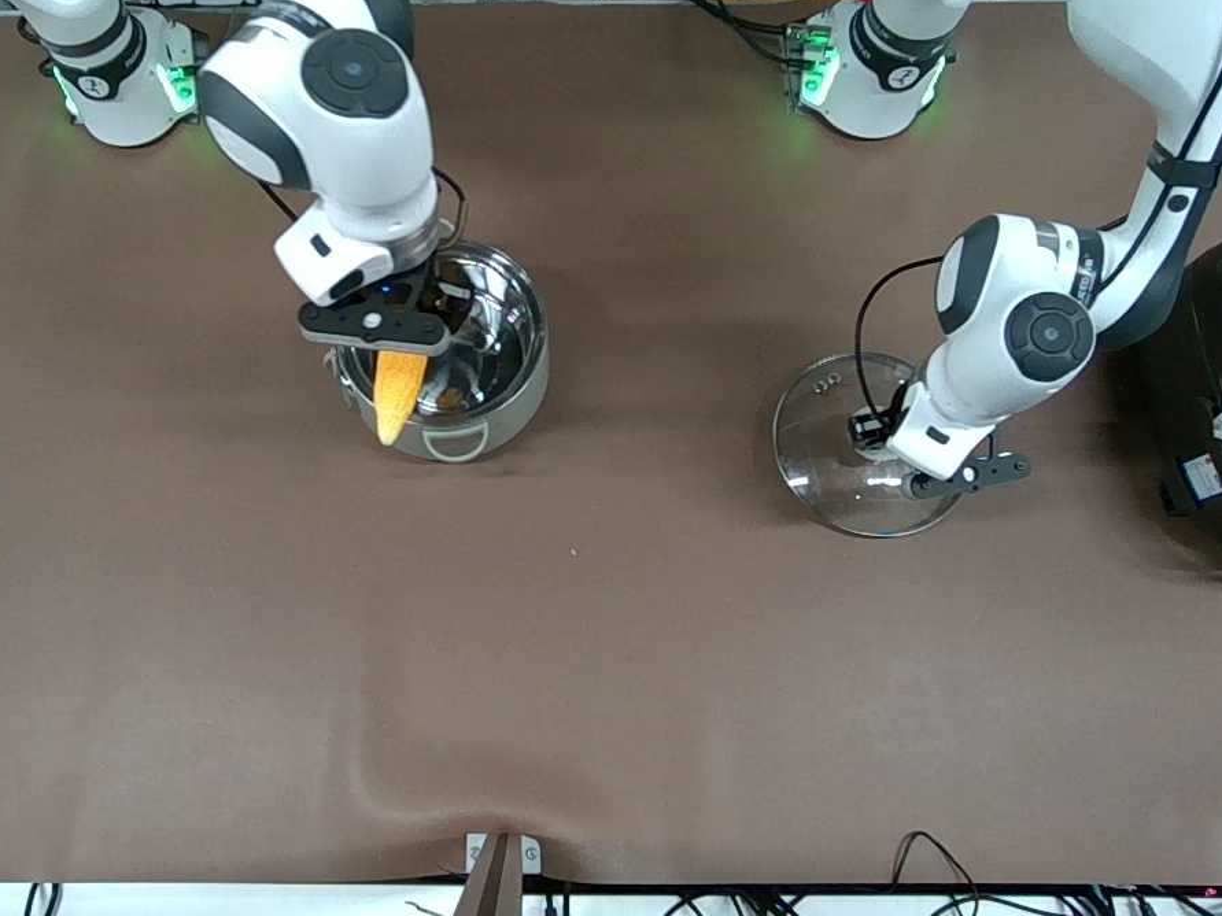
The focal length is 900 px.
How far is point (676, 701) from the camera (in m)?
1.01
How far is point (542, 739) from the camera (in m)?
0.99
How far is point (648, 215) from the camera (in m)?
1.22
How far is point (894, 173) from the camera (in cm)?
123.0
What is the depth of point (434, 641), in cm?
103.5
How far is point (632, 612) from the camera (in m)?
1.04
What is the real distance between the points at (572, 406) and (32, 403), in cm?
68.7
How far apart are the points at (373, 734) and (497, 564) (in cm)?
23.3
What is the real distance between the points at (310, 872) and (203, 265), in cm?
75.9
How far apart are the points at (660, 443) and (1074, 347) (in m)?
0.49
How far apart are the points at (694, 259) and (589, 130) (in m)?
0.24
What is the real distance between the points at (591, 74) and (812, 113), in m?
0.32
